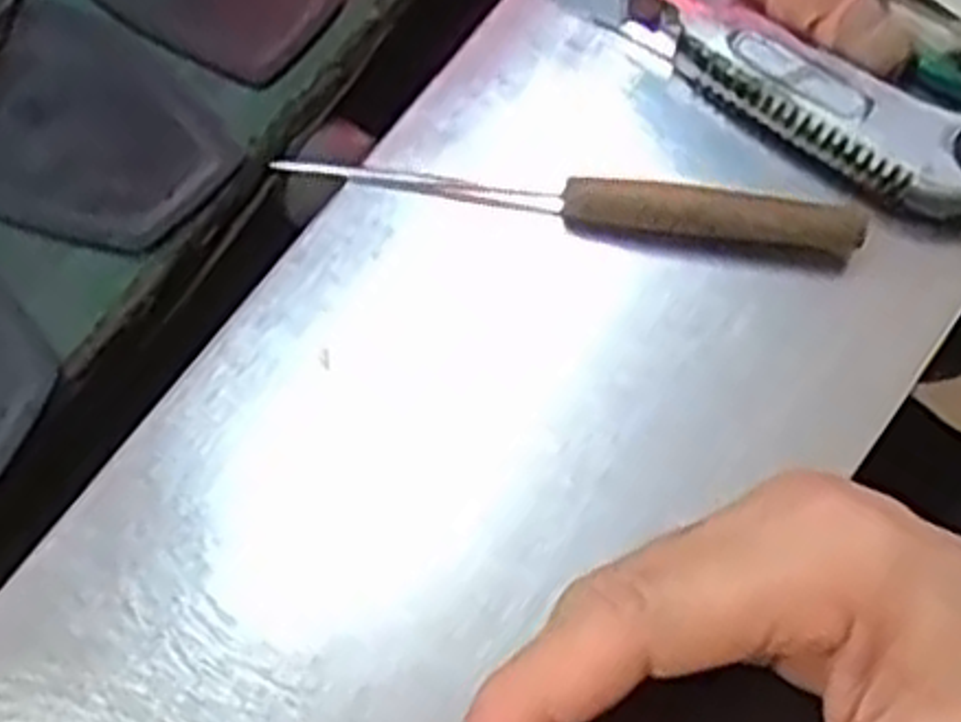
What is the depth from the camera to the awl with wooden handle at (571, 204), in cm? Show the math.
Edges: (269, 170), (866, 234)
Actual size across the line of sight ~ 20.2 cm
Size in pixels = sqrt((866 - 269)**2 + (234 - 170)**2) = 600 px
Focal length ~ 1350 px
Depth = focal length * actual size / size in pixels = 1350 * 20.2 / 600 = 45.5 cm
